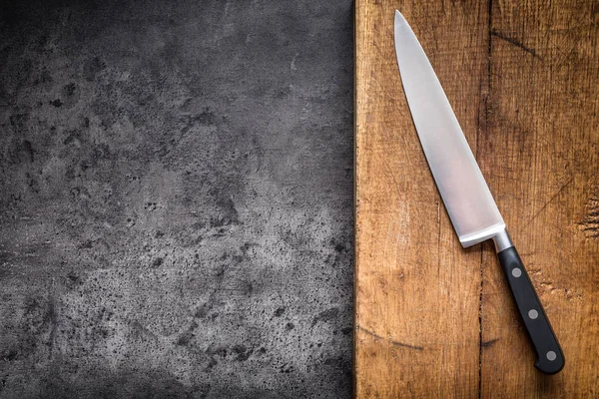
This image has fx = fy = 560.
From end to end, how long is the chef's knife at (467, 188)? I'd guess 335 mm.
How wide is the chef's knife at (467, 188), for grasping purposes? I'd say 38 mm.
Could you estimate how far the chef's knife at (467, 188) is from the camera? Its depth is about 480 mm.
